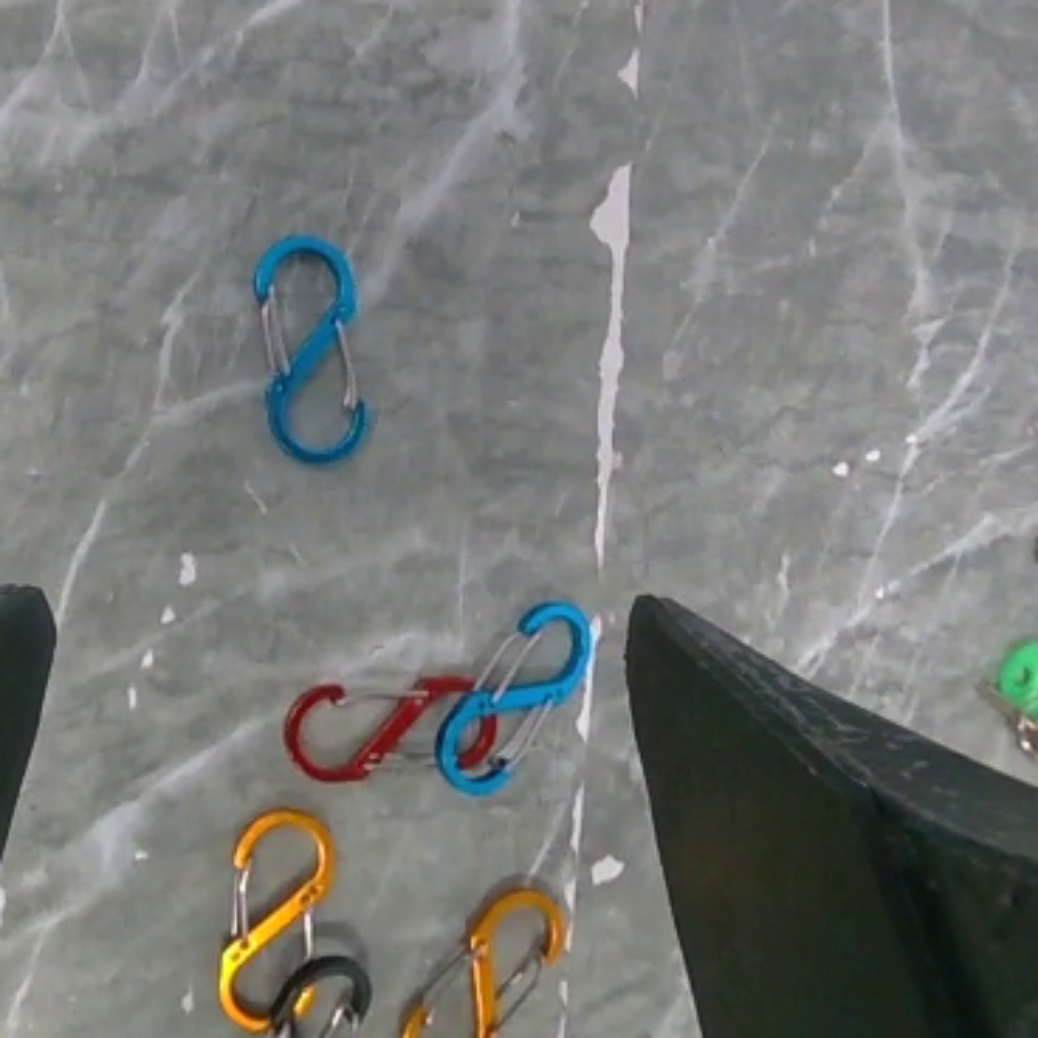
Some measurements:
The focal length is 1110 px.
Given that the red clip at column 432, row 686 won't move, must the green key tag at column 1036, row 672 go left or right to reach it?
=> Left.
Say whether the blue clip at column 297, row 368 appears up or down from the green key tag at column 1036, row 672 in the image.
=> Up.
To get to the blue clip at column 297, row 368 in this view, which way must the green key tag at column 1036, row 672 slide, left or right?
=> Left.
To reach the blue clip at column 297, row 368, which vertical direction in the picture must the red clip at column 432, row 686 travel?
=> Up.
